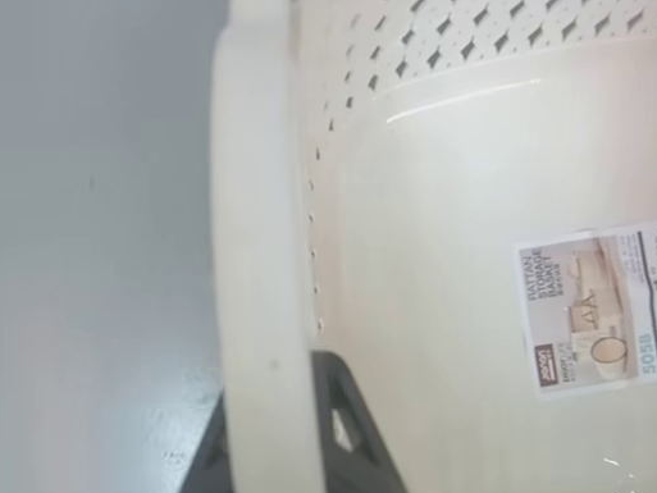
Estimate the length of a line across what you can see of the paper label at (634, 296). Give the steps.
True size ≈ 5.7 cm
Edges: (623, 227), (647, 379)
Size in pixels = √((647 - 623)² + (379 - 227)²) = 154 px
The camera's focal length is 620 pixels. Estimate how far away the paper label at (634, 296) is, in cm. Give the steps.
Distance = focal length × true size / size in pixels = 620 × 5.7 / 154 = 22.9 cm
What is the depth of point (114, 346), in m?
0.213
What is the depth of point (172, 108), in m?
0.214
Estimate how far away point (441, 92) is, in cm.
21.5
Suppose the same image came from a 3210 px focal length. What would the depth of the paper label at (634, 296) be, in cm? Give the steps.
Distance = focal length × true size / size in pixels = 3210 × 5.7 / 154 = 118.8 cm
